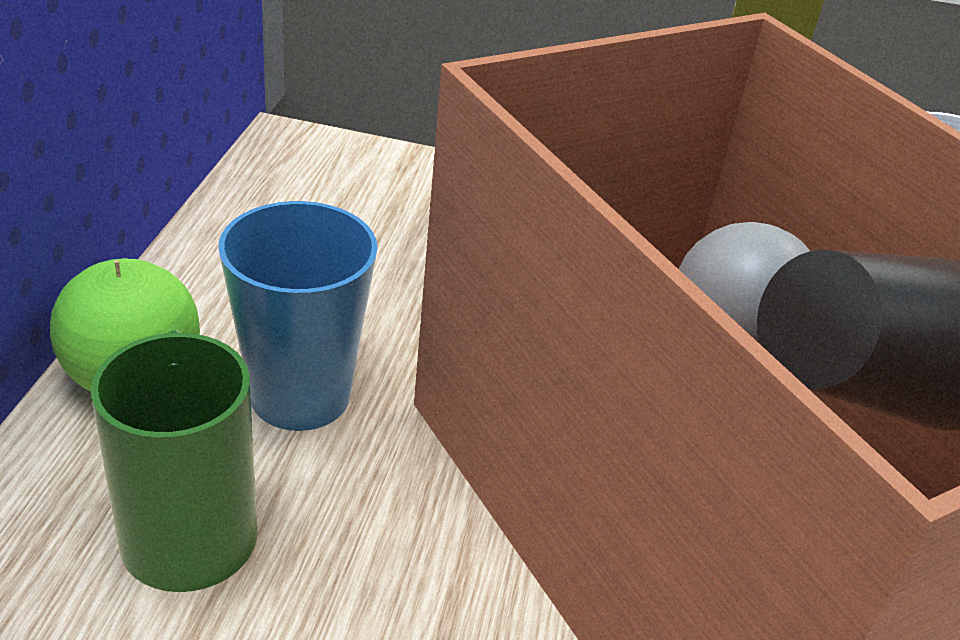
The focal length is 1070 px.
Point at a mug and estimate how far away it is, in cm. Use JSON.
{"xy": [182, 474], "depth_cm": 46.9}
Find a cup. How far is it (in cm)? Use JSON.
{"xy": [298, 325], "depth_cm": 54.9}
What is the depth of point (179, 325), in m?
0.590
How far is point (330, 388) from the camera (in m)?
0.595
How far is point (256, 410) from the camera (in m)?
0.615
